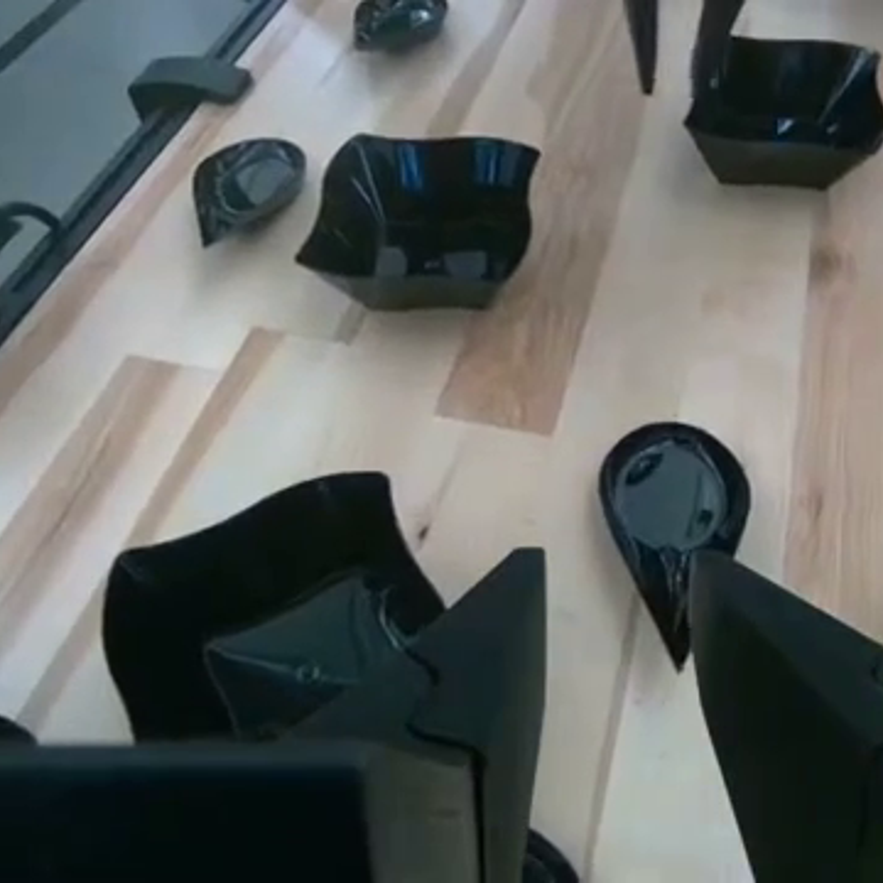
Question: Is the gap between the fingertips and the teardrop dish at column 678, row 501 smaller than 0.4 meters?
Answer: Yes

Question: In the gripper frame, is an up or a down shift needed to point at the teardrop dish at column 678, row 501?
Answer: Down

